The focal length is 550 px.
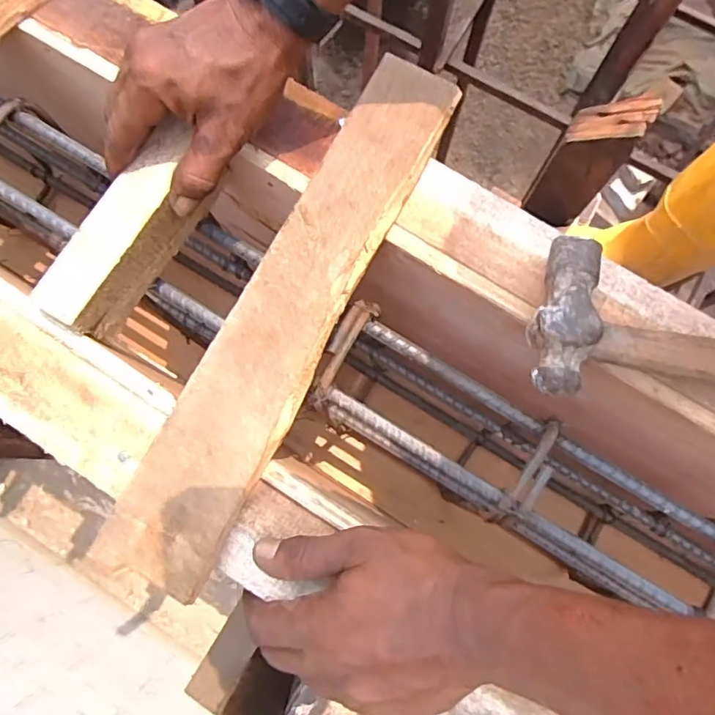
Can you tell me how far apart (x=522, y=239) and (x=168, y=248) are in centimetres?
24.1

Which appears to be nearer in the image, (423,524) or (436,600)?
(436,600)

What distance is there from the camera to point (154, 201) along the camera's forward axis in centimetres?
34.7

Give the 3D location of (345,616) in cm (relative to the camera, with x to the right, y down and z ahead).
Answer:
(-0.6, 13.2, 27.8)

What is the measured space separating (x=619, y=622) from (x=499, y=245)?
229 millimetres

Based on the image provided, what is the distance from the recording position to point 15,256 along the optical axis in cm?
65.6

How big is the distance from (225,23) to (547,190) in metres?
0.439

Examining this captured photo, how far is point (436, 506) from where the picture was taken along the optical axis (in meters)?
0.603

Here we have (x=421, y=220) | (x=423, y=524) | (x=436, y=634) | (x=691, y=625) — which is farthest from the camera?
(x=423, y=524)

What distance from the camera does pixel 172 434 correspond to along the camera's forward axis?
12.30 inches

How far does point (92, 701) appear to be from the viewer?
2.088m

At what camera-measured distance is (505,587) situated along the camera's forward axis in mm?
252

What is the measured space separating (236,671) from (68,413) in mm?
482

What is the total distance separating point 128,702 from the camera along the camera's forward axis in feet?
7.106

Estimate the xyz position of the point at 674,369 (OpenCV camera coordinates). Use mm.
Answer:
(185, 7, 320)

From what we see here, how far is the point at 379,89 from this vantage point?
0.360 meters

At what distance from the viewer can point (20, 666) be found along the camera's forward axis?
208.5 cm

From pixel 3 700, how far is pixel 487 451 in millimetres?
2166

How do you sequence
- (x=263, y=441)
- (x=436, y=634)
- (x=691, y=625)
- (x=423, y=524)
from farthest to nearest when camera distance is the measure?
(x=423, y=524) > (x=263, y=441) > (x=436, y=634) > (x=691, y=625)

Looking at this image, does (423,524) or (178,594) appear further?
(423,524)

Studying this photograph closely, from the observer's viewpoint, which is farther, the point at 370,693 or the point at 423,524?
the point at 423,524

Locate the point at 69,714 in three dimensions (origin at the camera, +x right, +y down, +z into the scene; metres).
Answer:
(-1.037, 1.285, 1.969)

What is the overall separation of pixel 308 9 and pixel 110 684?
2.647 m
